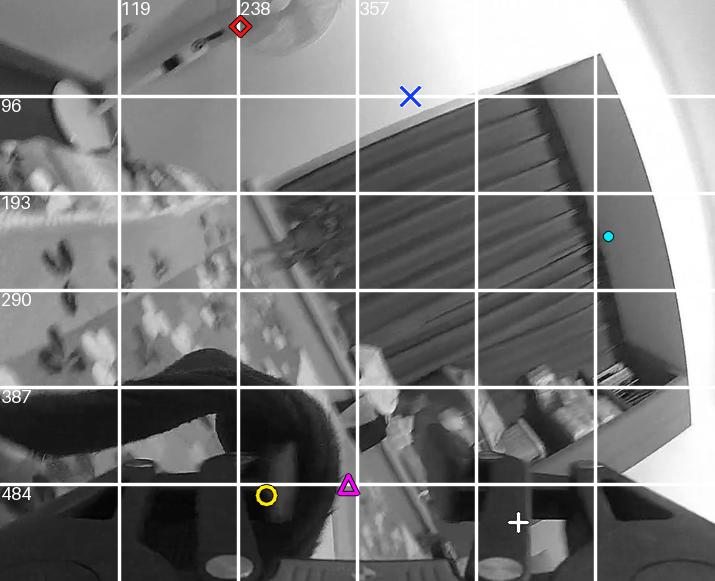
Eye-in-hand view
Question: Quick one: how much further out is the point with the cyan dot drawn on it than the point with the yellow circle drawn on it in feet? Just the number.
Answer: 8

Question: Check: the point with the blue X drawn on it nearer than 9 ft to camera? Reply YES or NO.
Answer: YES

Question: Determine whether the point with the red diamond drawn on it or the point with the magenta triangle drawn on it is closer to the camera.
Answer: point with the magenta triangle drawn on it

